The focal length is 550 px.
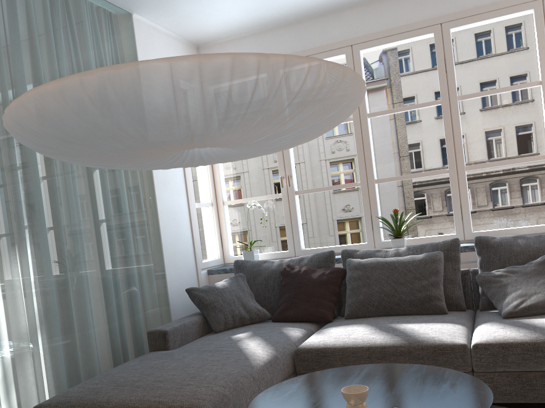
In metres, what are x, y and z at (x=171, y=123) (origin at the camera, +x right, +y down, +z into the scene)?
(-0.33, -0.26, 1.82)

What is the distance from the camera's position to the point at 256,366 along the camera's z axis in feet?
8.90

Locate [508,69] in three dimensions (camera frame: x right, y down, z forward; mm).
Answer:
(22736, -12881, 53837)

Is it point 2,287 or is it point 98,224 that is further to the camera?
point 98,224

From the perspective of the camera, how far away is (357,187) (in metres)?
61.0

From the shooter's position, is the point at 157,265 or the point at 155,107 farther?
the point at 157,265

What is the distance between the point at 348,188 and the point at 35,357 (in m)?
59.6

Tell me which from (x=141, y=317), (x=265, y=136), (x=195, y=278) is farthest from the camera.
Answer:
(x=195, y=278)

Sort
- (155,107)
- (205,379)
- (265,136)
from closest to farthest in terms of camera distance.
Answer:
(155,107) → (265,136) → (205,379)

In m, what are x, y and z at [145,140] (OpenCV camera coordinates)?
(-0.44, -0.22, 1.92)

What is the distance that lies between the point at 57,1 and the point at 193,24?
1.29 meters

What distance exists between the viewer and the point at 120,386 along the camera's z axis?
2567 mm

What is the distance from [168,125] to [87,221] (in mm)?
1750

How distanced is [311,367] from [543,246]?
1.64 metres

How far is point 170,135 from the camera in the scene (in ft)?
6.26

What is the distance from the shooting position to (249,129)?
6.46ft

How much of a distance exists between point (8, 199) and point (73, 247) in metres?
0.50

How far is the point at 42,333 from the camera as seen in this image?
9.48 ft

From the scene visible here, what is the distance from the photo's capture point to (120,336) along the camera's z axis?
3.47m

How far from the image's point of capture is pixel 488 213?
180ft

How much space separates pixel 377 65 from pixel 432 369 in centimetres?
6037

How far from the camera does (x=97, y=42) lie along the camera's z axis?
3703 mm

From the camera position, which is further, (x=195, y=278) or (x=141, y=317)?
(x=195, y=278)
